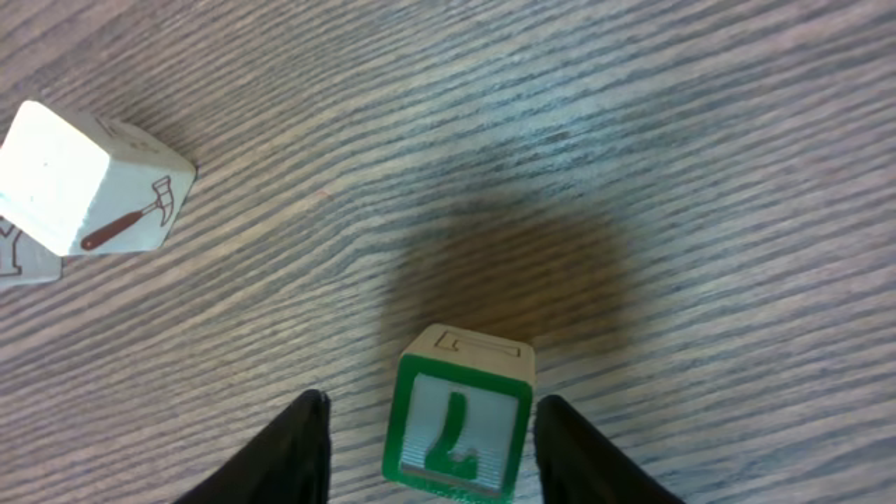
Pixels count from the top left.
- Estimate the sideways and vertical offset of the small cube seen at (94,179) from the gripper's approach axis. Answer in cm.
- Shift 8.4 centimetres left and 4.2 centimetres up.
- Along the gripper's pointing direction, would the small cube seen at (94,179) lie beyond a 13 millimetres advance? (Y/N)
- Y
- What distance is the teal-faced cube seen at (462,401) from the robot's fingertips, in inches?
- Looks like 0.2 inches.
